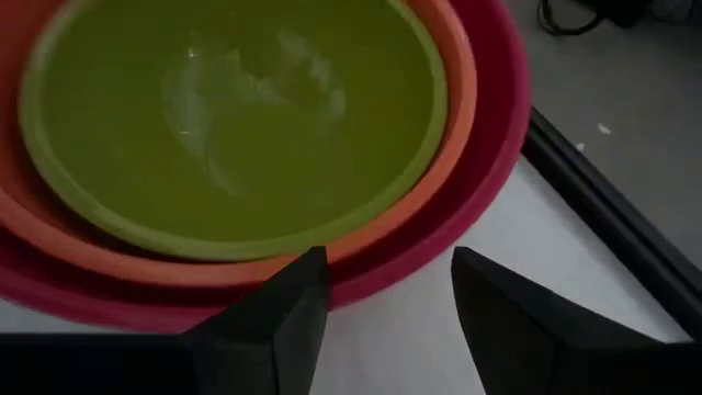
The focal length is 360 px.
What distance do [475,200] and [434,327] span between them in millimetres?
113

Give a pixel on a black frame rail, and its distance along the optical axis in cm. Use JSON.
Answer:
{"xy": [614, 221], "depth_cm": 24.6}

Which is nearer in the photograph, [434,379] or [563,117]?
[434,379]

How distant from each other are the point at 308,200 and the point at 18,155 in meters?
0.119

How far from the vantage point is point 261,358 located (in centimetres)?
5.4

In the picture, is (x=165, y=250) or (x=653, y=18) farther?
(x=653, y=18)

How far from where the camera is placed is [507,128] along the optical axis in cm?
15.0

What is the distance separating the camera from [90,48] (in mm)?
164

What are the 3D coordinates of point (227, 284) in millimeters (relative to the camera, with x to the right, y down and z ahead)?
(-41, 28, 116)

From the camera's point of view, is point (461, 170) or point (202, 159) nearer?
point (461, 170)

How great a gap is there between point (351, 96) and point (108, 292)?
5.70 inches

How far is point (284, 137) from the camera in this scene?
7.73 inches

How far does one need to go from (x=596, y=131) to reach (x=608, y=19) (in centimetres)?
76.4

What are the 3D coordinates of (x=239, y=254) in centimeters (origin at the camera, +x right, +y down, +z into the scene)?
(-4.1, 1.9, 12.8)

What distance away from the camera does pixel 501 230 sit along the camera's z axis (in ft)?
0.818

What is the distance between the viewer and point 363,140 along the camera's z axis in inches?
7.45

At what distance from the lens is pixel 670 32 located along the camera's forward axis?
1808 millimetres

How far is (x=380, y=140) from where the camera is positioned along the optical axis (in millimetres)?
184
